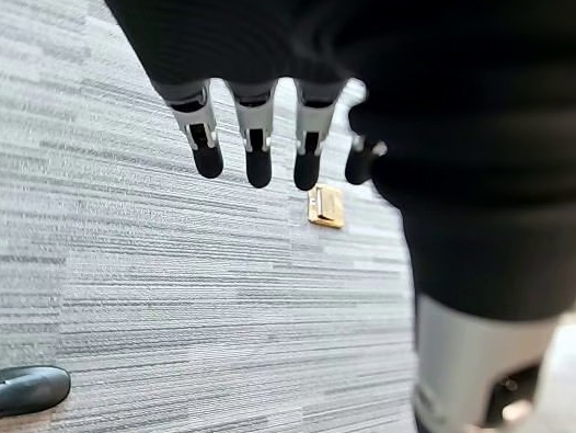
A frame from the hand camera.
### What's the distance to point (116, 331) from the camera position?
Approximately 596 millimeters.

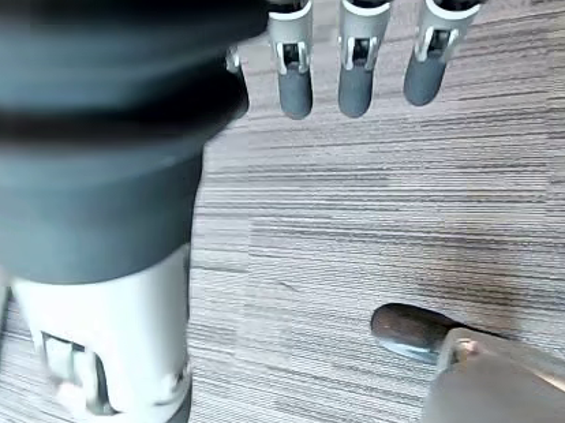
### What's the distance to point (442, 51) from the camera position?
Approximately 135 millimeters.

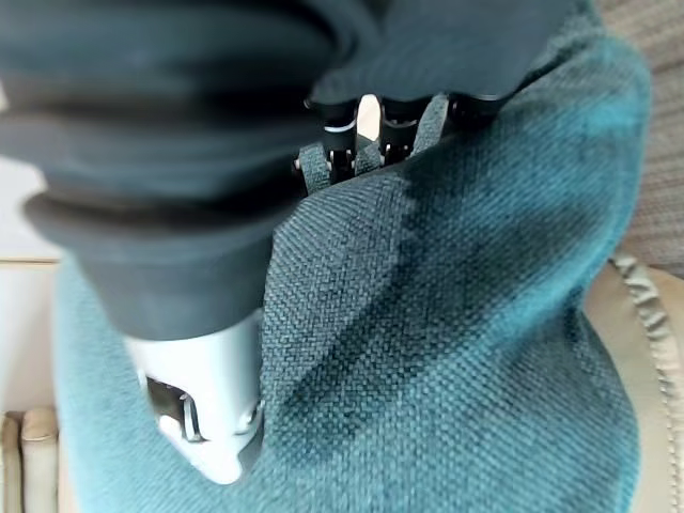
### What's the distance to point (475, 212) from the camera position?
Approximately 109 millimeters.

